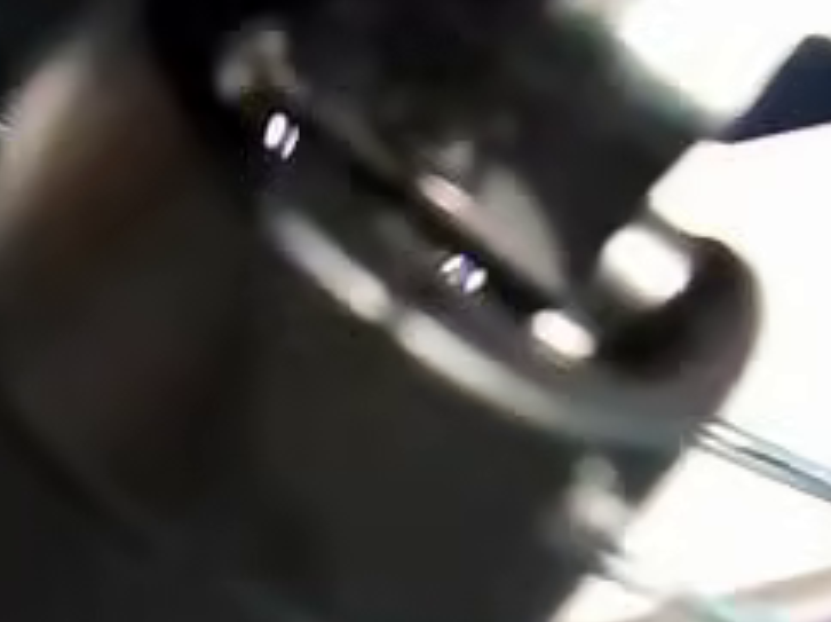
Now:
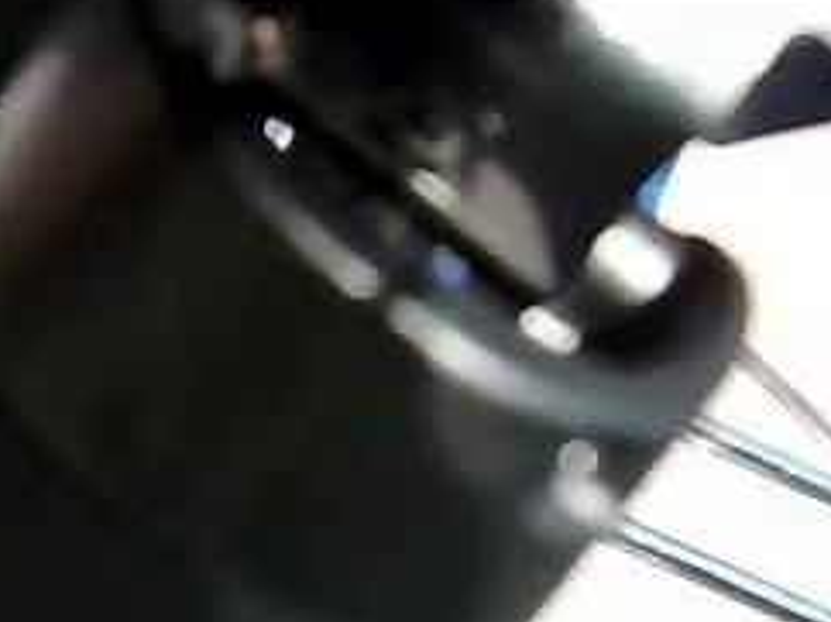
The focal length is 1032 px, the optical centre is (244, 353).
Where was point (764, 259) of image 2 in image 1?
hidden
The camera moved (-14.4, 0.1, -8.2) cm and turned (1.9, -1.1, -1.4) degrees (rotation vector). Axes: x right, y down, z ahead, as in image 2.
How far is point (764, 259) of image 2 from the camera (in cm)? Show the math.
In image 1: hidden, so can't triangulate
Depth by eye ≈ 78.6 cm
